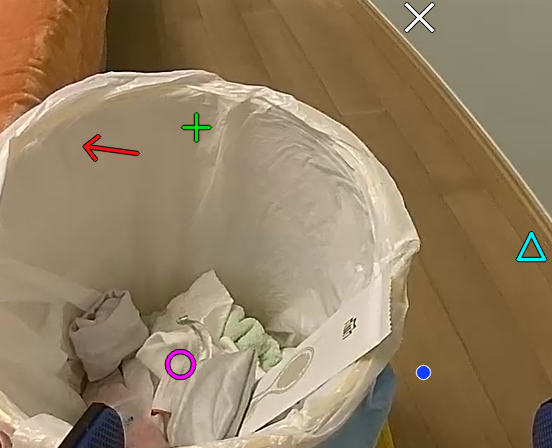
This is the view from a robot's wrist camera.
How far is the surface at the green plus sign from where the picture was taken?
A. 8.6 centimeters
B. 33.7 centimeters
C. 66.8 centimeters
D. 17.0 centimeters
B.
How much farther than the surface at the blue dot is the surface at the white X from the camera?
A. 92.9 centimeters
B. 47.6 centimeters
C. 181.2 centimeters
B.
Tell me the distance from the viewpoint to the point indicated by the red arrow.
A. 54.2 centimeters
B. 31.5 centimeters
B.
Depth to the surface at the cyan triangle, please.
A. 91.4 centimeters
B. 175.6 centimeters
A.
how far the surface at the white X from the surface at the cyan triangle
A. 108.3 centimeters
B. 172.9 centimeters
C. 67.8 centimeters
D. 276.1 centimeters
C.
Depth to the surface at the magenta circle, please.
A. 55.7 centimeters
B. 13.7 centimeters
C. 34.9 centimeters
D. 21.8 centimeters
C.
